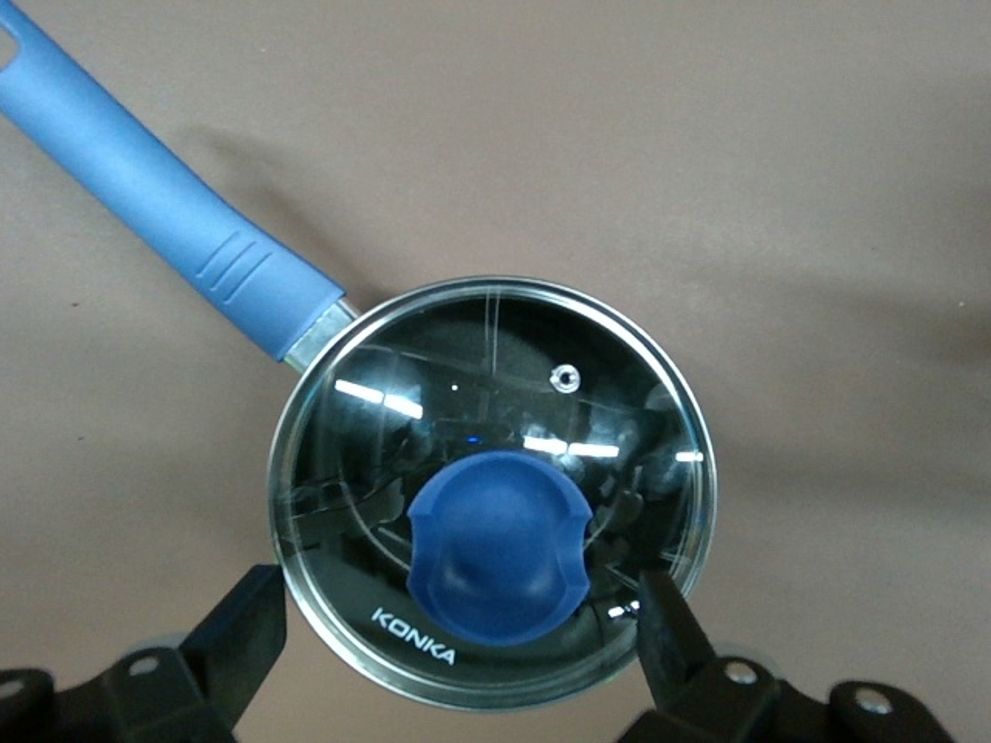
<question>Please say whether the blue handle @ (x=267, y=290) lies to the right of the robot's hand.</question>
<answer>No.</answer>
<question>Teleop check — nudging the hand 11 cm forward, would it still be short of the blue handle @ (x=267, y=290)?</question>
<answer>No.</answer>
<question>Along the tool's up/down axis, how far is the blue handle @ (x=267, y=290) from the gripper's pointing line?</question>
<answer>Up 8.9 cm.</answer>
